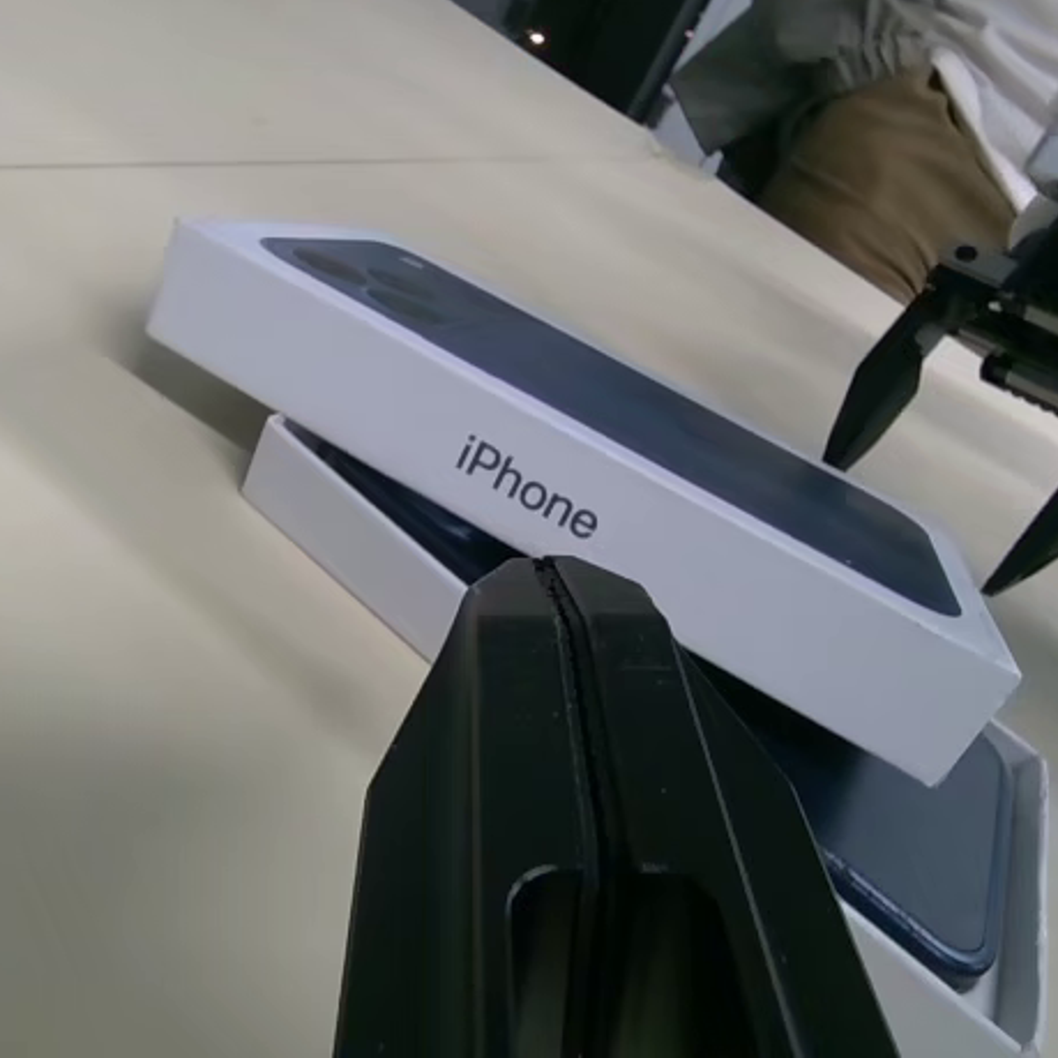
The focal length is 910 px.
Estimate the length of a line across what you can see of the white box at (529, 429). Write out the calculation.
Physical size ≈ 18.4 cm
Edges: (175, 230), (1005, 697)
Size in the image = sqrt((1005 - 175)^2 + (697 - 230)^2) = 952 px
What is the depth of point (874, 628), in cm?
16.0
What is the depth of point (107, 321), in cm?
23.5
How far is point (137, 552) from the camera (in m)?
0.18
